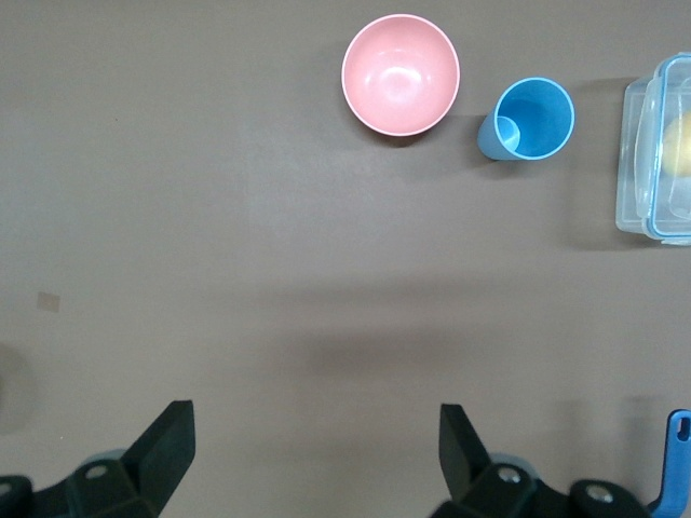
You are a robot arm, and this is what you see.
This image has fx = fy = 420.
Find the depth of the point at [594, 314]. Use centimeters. 55.3
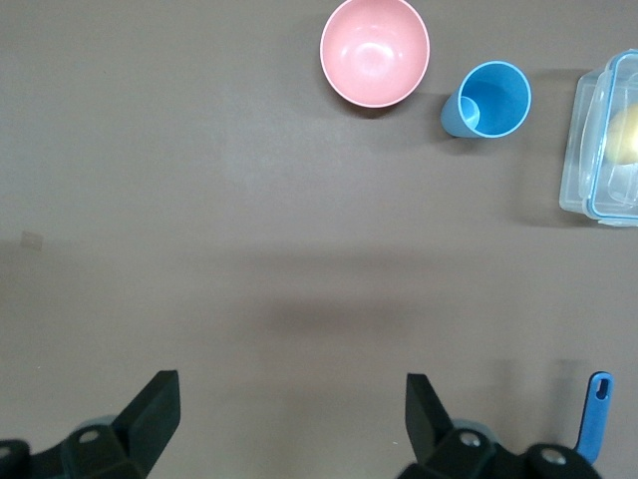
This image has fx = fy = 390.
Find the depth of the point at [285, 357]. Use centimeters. 57.8
